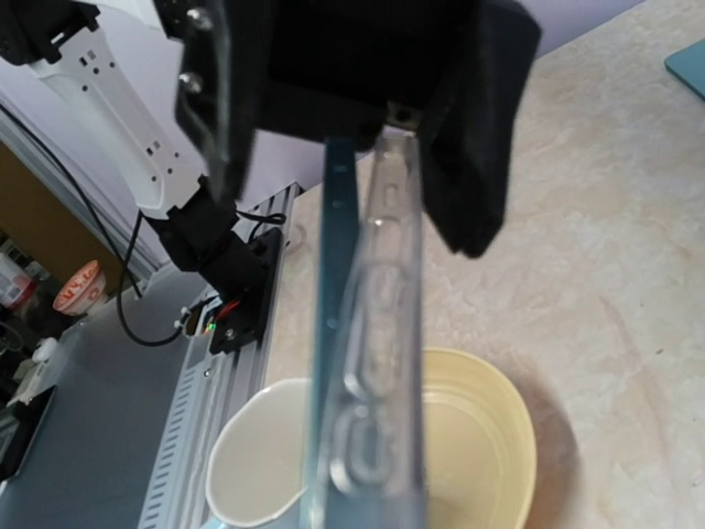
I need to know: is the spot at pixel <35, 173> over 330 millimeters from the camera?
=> Yes
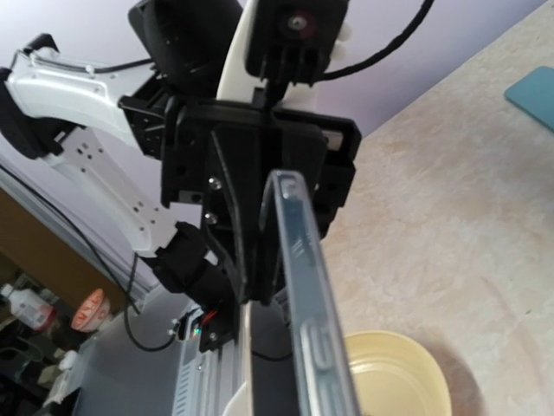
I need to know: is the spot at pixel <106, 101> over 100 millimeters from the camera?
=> Yes
